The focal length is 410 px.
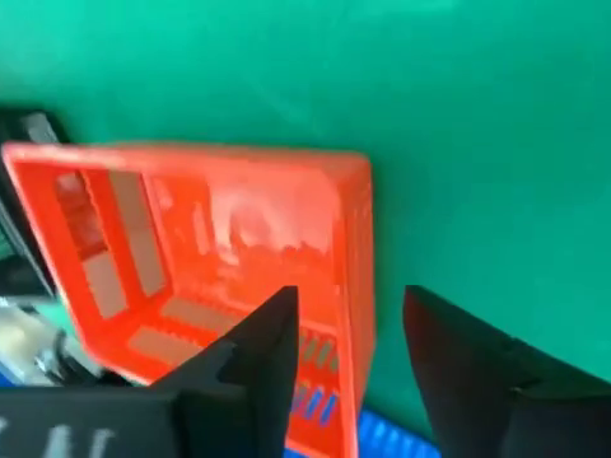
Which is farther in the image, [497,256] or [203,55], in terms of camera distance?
[203,55]

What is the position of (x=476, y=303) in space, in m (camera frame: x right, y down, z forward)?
(0.067, 0.029, 0.161)

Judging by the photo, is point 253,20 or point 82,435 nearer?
point 82,435

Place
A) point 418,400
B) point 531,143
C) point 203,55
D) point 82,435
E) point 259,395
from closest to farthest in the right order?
point 82,435, point 259,395, point 531,143, point 203,55, point 418,400

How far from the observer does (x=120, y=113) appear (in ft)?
0.71

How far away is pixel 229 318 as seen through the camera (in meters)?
0.21

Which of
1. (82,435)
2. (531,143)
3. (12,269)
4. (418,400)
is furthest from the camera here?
(12,269)

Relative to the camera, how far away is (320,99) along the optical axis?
0.16m

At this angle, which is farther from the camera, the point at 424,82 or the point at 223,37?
the point at 223,37

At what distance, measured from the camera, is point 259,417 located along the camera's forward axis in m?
0.06

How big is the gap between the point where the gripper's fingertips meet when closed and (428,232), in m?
0.06

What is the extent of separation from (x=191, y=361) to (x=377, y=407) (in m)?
0.18

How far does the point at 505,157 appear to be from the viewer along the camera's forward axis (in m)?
0.13

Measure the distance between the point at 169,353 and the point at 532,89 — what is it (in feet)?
0.57

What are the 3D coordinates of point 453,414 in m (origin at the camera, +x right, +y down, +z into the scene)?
(0.028, 0.035, 0.077)

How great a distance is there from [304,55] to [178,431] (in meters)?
0.14

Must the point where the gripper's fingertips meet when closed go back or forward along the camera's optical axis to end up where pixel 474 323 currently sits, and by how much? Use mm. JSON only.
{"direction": "back", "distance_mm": 29}

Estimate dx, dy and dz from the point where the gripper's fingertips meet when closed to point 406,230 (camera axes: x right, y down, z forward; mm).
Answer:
(28, -18, 54)

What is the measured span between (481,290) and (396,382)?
72 millimetres

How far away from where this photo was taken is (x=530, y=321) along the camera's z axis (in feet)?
0.50

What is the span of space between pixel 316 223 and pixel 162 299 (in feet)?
0.33

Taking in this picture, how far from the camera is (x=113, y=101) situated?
0.704ft

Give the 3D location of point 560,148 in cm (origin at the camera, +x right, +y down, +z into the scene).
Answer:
(7.7, -2.4, 12.4)

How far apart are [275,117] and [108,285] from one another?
109 millimetres

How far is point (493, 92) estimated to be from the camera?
12.6 cm

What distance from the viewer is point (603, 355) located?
14.5 cm

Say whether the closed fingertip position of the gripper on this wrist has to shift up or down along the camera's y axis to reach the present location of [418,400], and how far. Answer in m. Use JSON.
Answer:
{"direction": "down", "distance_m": 0.065}
